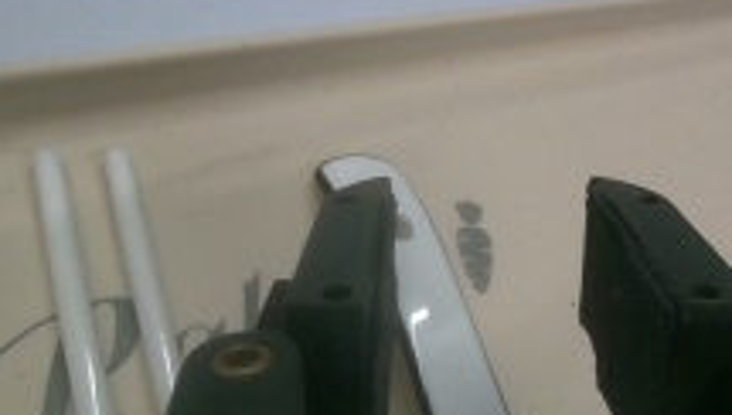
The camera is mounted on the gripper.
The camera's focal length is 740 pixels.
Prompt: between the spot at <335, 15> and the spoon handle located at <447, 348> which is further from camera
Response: spot at <335, 15>

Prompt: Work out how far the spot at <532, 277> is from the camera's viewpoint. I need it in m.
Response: 0.153

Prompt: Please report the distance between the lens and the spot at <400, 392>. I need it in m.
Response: 0.128

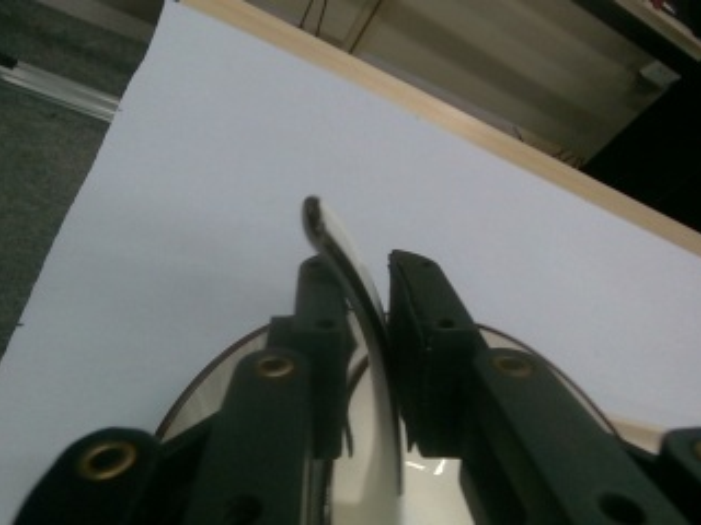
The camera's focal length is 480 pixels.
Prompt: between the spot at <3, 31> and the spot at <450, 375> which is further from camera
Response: spot at <3, 31>

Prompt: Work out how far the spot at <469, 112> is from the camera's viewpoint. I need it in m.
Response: 1.772

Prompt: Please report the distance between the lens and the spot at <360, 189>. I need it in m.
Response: 0.297

